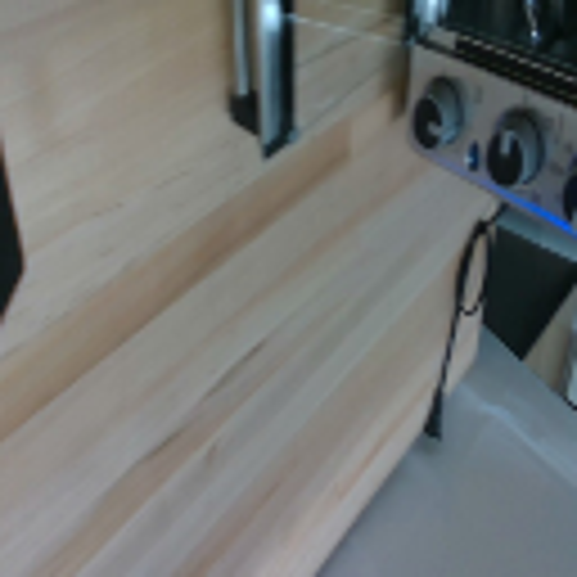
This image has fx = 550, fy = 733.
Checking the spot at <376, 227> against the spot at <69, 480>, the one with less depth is the spot at <69, 480>.
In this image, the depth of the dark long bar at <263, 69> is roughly 0.326 meters.
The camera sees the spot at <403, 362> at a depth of 0.678 meters.
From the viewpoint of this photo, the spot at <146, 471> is 0.414 meters away.
